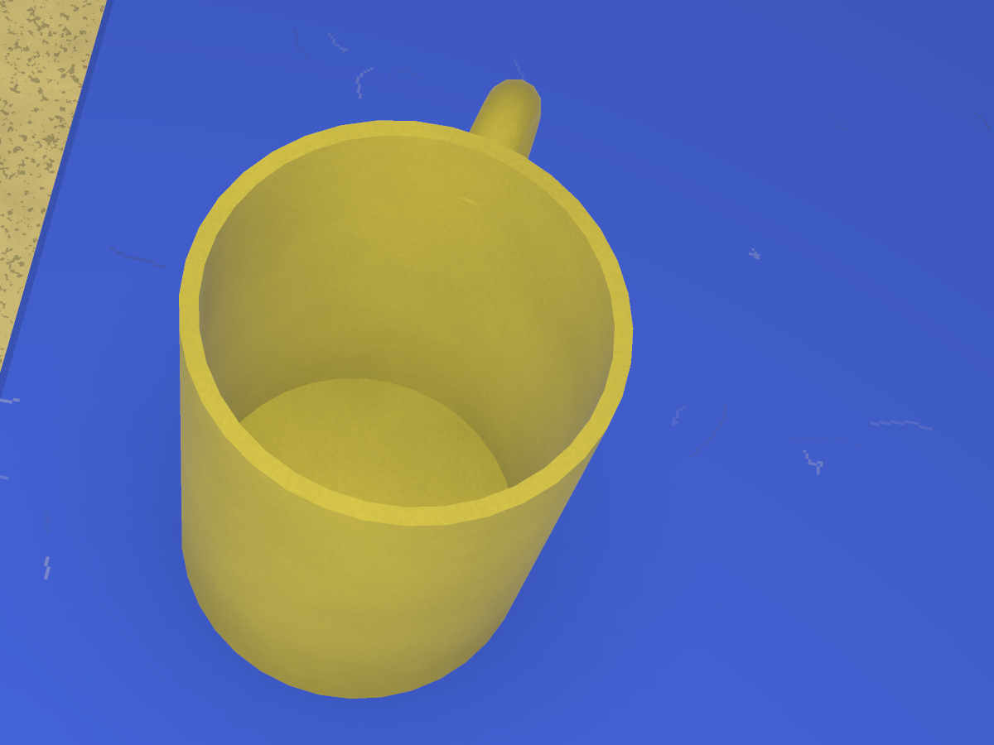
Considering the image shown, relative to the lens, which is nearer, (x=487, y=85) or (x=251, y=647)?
(x=251, y=647)

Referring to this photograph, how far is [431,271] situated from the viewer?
12.71 inches

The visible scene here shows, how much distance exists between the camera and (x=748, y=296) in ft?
1.301

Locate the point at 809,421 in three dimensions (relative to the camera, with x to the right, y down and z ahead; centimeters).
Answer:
(7.0, 1.1, 38.5)

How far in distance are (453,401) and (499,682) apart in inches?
2.34

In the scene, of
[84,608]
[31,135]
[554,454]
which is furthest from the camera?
[31,135]

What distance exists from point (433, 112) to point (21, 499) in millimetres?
132

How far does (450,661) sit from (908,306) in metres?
0.144

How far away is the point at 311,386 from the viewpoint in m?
0.365

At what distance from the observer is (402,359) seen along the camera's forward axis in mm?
357

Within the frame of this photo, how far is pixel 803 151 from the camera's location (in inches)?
16.41

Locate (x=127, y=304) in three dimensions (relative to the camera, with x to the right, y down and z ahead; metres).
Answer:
(-0.080, -0.015, 0.371)

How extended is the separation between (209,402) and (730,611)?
147 mm

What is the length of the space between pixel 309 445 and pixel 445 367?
33mm

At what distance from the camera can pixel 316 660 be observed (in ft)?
1.052

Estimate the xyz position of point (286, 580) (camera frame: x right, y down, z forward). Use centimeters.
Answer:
(-3.5, 3.5, 28.8)

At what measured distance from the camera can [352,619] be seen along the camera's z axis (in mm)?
296

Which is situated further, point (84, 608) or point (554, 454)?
point (84, 608)

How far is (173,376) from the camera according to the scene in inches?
14.37

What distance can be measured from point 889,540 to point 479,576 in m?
0.125

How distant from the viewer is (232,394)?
340 millimetres

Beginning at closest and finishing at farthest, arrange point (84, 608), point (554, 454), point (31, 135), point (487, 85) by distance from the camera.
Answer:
point (554, 454) < point (84, 608) < point (487, 85) < point (31, 135)
